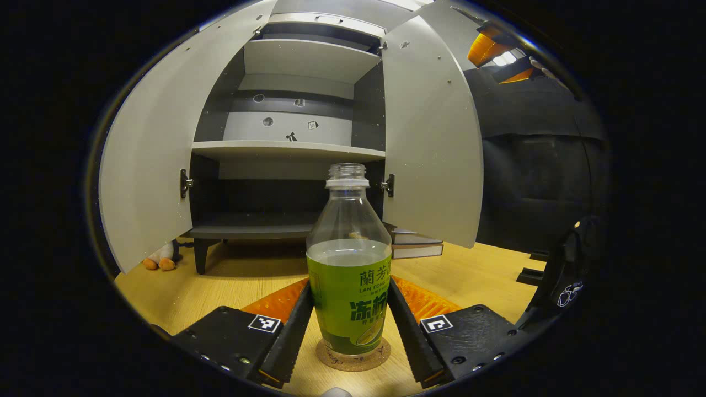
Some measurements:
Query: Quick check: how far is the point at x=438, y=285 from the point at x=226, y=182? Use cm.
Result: 67.1 centimetres.
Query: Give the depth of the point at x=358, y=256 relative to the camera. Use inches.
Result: 3.7 inches.
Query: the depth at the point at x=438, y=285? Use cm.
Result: 30.8 centimetres.
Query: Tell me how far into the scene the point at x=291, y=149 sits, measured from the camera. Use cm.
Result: 32.7 centimetres.
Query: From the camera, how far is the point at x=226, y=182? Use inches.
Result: 18.1 inches.
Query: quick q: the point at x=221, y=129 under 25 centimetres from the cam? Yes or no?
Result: No.
